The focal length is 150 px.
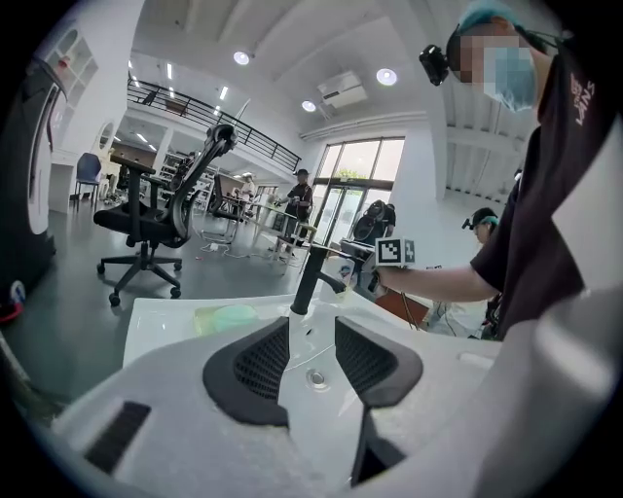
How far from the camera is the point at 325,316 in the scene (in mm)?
387

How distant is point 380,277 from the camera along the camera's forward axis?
34.4 centimetres

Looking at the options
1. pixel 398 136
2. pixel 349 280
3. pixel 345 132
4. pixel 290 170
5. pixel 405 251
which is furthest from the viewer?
pixel 290 170

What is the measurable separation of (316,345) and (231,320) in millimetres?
248

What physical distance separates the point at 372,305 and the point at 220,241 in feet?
7.57

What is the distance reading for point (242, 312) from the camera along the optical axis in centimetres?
25.1

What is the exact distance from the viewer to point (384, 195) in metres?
3.95

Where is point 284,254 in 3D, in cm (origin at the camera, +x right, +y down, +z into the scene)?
(-48.9, 15.1, 258.9)

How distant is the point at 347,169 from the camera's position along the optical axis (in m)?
4.91

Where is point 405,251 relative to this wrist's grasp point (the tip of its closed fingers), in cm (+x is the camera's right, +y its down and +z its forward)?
(19.0, -4.2, 17.3)

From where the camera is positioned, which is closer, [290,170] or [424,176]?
[424,176]

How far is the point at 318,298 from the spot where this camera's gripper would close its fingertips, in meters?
0.37

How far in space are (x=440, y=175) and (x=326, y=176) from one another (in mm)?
4197

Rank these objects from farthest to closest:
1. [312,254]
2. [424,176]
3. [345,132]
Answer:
[345,132] > [424,176] > [312,254]

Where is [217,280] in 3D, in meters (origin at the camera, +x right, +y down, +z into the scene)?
(-0.828, 0.305, 1.142)

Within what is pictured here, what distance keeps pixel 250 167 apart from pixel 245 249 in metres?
4.73

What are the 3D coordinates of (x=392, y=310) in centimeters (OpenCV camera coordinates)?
(64.3, 52.0, 103.4)

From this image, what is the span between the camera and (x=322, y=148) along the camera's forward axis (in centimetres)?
549.5

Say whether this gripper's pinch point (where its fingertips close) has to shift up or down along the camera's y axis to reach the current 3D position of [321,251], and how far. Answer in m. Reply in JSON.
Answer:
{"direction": "up", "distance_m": 0.040}

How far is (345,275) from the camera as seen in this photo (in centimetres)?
43.1

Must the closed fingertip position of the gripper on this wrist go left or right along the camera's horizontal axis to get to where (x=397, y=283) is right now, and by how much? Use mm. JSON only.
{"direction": "right", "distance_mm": 195}

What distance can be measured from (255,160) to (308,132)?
265.9 centimetres

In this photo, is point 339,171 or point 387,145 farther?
point 339,171

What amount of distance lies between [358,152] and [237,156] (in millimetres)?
4352

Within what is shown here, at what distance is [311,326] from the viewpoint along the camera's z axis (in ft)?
1.10

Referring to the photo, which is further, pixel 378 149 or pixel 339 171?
pixel 339 171

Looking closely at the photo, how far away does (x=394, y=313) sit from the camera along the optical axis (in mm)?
1024
